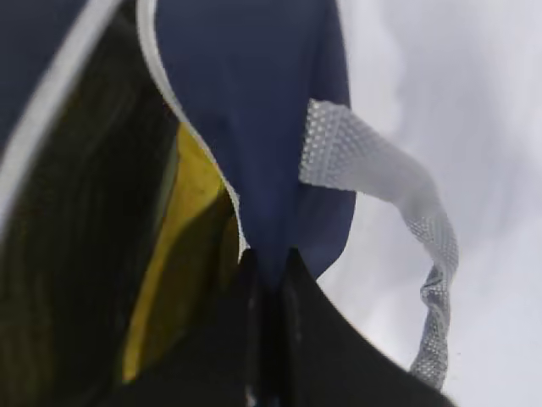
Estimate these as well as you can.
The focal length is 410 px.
Work out how far the spot at pixel 473,346 is from the camera's viewpoint.
1) 14.3 centimeters
2) 31.3 centimeters
3) 6.5 centimeters
-> 2
What is the depth value of the spot at pixel 508,12?
1) 31.5 centimeters
2) 65.9 centimeters
-> 1
the depth at the spot at pixel 395,219?
1) 12.6 centimeters
2) 20.1 centimeters
3) 32.2 centimeters
4) 7.9 centimeters
-> 3
Depth reading at the spot at pixel 335,303?
1) 32.9 centimeters
2) 20.2 centimeters
3) 12.4 centimeters
-> 1
